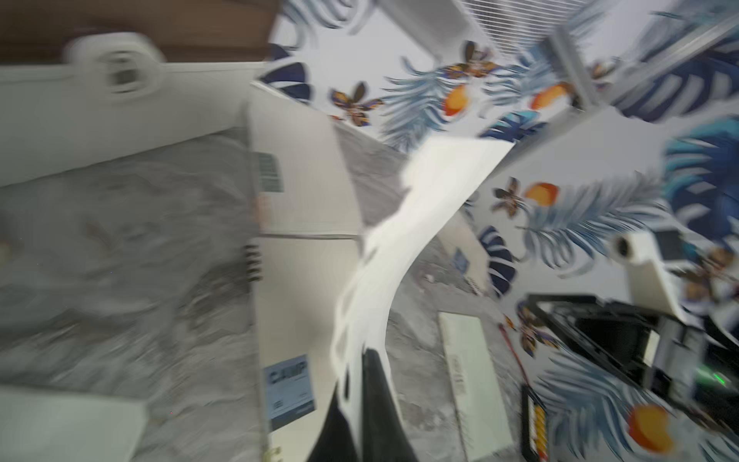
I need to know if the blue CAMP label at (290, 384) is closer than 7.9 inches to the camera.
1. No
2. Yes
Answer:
1
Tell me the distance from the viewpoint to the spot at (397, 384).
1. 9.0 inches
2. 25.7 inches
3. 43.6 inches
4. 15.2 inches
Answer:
4
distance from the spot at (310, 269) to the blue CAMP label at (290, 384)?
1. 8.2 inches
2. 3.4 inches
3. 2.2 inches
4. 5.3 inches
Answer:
4
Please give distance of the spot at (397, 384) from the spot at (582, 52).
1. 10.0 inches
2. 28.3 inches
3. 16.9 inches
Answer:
2
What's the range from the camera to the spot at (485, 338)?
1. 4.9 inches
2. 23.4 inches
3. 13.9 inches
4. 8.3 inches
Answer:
2
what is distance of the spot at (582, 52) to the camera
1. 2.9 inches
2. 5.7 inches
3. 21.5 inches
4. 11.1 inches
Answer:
3
